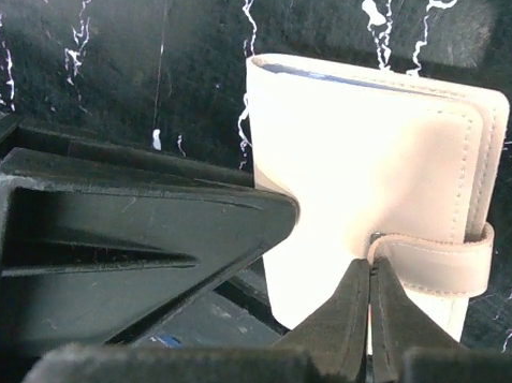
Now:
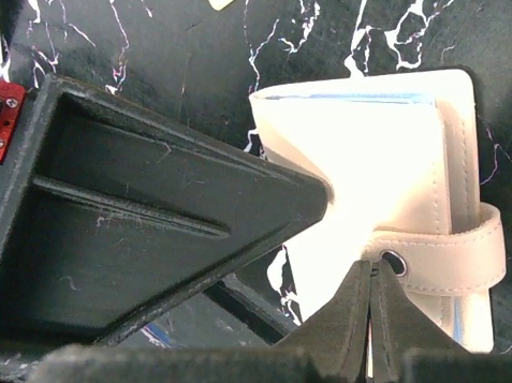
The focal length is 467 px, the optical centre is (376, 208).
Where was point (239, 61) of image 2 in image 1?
[231, 11]
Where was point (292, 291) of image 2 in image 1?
hidden
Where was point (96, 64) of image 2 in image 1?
[50, 24]
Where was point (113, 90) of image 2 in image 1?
[75, 55]
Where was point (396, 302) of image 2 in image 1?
on the gripper
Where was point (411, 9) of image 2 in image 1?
out of view
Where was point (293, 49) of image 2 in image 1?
out of view
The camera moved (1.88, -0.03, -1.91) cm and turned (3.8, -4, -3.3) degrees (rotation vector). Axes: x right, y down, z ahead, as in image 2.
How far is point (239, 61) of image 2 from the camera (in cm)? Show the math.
Match in image 1: (231, 11)
Lens distortion: small
Corrected for the turn = (231, 11) rotated by (-3.8, 4, 3.3) degrees = (279, 43)
Shift in x = 279 - 239 = 40 px
Pixels from centre = 279 - 376 = -97 px
Depth = (focal length * move right - pixels from centre * move ahead) / shift = (467 * 1.88 - (-97) * (-1.91)) / 40 = (877.96 - 185.27) / 40 = 692.69 / 40 = 17.3 cm
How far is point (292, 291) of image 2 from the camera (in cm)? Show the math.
Match in image 1: hidden, so can't triangulate
Depth: about 21.5 cm
